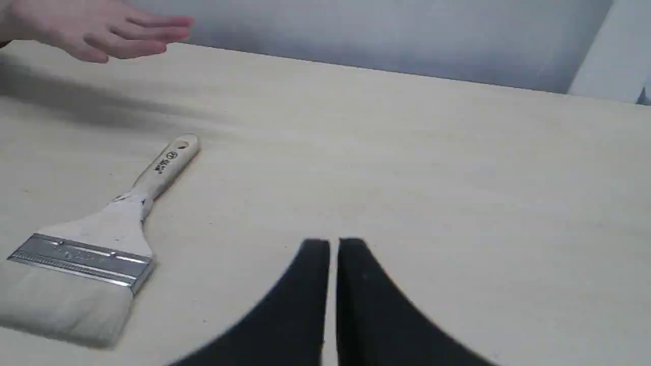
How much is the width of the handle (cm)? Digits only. 2.7
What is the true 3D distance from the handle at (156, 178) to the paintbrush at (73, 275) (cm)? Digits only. 12.3
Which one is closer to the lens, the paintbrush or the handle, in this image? paintbrush
